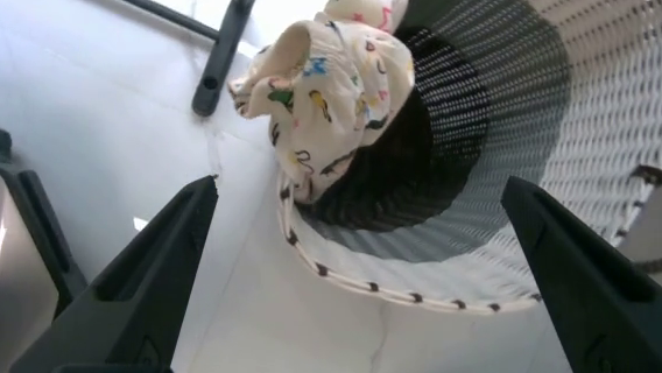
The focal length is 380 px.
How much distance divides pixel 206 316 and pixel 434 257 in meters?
0.516

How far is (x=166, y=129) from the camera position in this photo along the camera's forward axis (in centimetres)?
71.3

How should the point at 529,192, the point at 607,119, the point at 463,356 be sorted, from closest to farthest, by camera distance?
the point at 529,192
the point at 607,119
the point at 463,356

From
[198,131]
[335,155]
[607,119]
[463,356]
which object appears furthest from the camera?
[463,356]

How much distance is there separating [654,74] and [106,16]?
84.0cm

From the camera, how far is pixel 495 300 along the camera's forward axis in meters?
0.354

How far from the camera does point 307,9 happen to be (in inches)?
30.95

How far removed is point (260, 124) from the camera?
2.572 feet

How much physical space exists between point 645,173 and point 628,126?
0.302 feet

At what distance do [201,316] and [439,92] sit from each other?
2.280ft

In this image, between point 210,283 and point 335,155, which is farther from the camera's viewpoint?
point 210,283

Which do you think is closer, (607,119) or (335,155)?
(335,155)

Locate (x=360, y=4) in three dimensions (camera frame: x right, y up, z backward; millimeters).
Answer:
(22, 137, -287)

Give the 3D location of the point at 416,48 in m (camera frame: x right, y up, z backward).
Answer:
(0.163, 0.263, -0.725)

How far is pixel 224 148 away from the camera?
0.763m

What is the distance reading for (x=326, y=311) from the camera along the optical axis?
2.899 ft

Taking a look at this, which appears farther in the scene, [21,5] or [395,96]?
[21,5]

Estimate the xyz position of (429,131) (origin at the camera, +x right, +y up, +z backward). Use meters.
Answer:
(0.225, 0.127, -0.869)

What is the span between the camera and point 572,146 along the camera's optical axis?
1.832 feet

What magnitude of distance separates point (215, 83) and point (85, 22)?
0.769 feet

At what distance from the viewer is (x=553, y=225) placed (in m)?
0.191

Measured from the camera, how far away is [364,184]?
83.4 cm

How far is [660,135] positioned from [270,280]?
0.704 metres
